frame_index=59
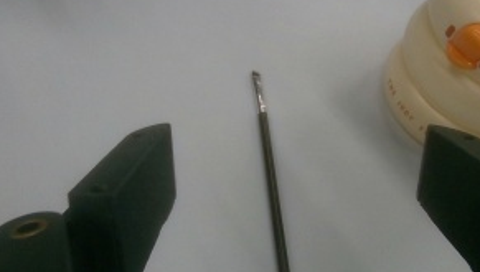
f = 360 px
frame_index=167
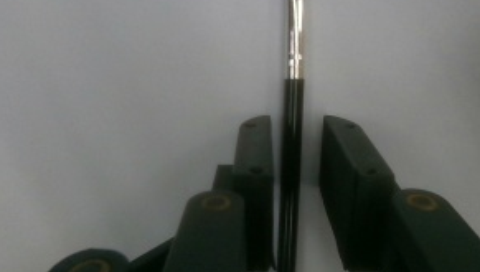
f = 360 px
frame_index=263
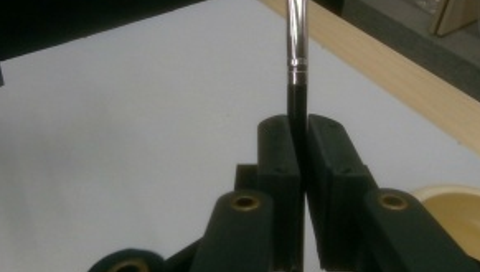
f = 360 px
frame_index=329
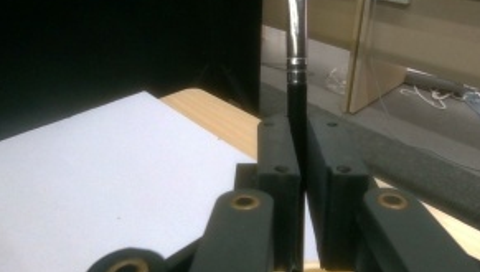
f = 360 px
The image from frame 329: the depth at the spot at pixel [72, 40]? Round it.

0.93 m

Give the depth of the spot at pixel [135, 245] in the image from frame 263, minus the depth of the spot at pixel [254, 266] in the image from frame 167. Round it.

0.21 m

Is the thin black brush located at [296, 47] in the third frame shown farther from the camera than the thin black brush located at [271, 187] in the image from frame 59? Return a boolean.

false

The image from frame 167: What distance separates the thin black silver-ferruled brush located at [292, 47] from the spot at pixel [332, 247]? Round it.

0.07 m

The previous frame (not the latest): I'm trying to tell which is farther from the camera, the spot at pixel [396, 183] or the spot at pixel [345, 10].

the spot at pixel [345, 10]

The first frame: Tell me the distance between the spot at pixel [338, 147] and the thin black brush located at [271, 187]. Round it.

0.05 m

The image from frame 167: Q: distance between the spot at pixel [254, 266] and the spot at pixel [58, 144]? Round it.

0.08 m

